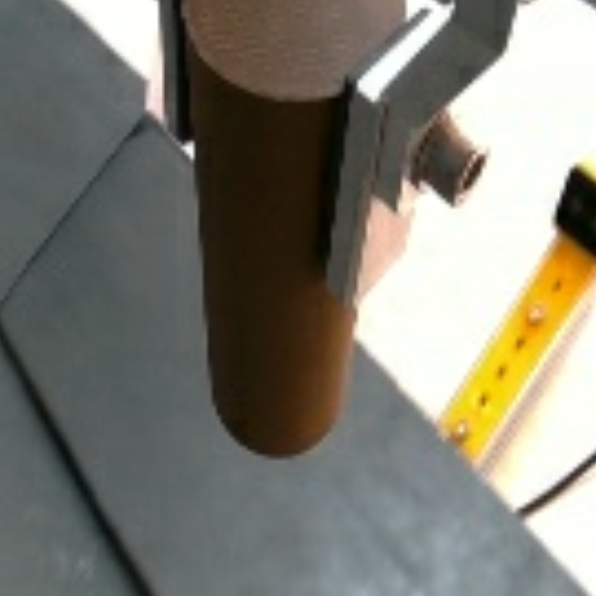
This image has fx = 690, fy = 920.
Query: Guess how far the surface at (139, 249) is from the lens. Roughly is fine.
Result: about 52 centimetres
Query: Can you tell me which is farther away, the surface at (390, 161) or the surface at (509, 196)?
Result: the surface at (509, 196)
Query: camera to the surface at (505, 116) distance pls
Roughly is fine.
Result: about 58 centimetres
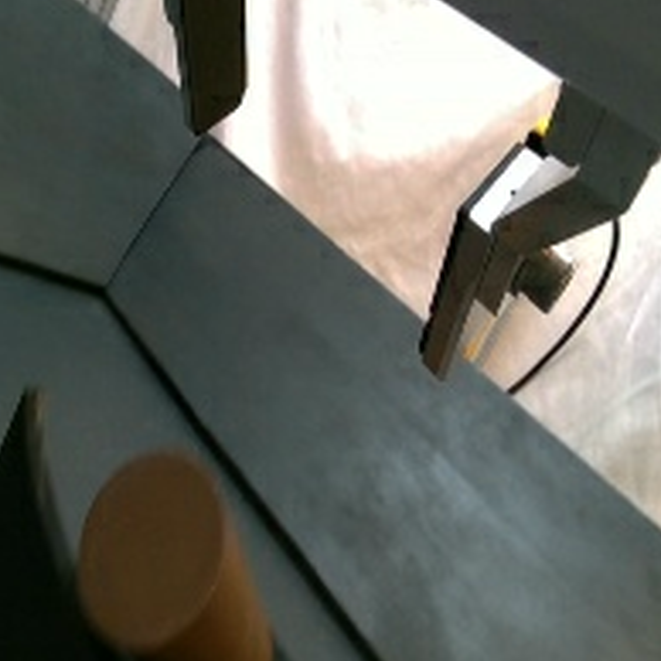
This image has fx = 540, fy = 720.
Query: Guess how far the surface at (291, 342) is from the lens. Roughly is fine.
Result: about 46 centimetres
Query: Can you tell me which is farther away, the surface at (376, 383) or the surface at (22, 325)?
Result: the surface at (376, 383)
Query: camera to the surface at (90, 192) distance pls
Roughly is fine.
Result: about 47 centimetres
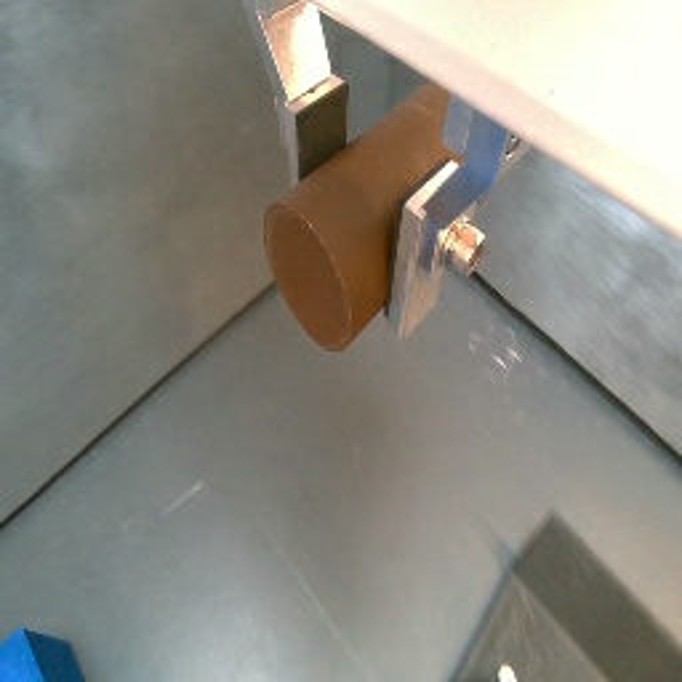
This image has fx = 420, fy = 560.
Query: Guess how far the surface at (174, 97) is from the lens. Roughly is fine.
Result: about 31 centimetres
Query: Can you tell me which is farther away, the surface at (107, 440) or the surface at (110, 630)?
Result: the surface at (107, 440)
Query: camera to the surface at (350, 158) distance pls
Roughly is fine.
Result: about 14 centimetres
